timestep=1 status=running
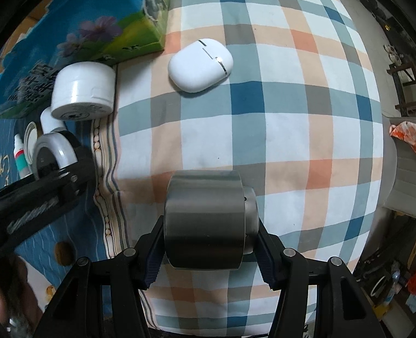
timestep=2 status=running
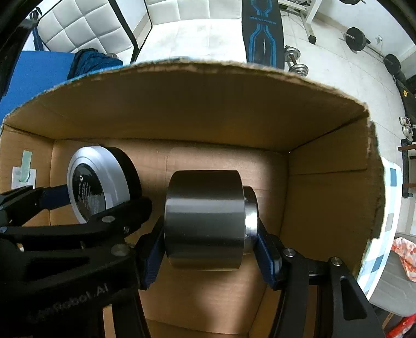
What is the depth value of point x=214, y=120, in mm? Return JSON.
{"result_mm": 105}
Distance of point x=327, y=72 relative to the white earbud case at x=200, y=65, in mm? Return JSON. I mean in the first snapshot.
{"result_mm": 125}
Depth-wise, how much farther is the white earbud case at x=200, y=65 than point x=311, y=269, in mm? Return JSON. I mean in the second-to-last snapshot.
{"result_mm": 59}
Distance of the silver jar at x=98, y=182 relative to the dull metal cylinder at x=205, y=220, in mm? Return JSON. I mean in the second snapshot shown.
{"result_mm": 75}
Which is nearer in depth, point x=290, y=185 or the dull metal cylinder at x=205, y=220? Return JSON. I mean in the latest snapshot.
{"result": "dull metal cylinder at x=205, y=220"}
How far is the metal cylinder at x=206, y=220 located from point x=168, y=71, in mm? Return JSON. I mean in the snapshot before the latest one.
{"result_mm": 125}
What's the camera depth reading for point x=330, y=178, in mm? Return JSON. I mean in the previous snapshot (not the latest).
{"result_mm": 130}
